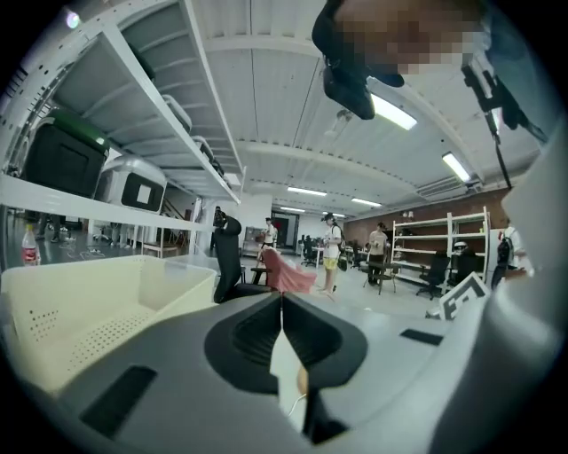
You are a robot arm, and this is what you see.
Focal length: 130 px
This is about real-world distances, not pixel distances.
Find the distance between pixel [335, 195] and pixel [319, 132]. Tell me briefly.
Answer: roughly 2.86 meters
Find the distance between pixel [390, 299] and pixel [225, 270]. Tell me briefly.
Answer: roughly 3.07 meters
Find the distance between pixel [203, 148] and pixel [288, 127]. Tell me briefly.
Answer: roughly 1.78 meters
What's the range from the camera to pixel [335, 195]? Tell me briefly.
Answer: Roughly 4.55 meters.
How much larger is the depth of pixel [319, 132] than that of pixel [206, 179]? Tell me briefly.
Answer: Just about 1.01 meters.
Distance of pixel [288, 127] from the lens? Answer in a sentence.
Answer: The depth is 1.98 meters.
